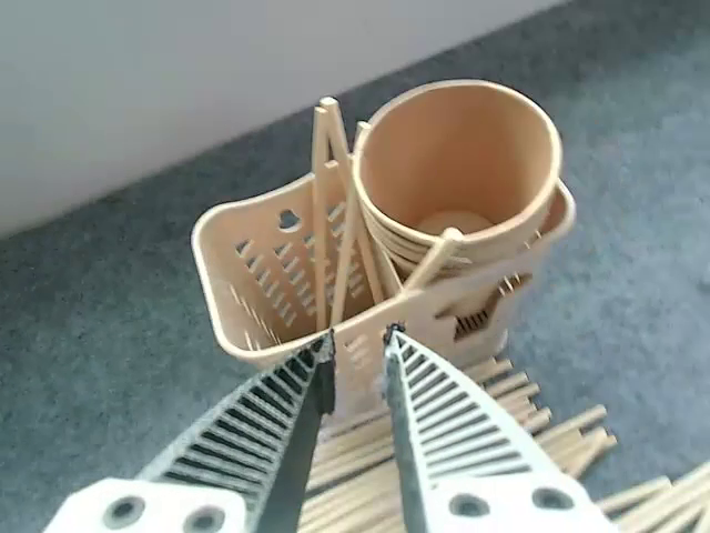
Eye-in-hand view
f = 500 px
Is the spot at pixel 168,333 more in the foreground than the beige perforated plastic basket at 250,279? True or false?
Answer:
False
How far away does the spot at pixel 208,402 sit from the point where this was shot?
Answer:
Around 33.9 centimeters
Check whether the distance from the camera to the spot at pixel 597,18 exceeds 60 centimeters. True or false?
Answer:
False
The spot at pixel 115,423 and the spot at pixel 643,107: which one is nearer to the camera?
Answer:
The spot at pixel 115,423
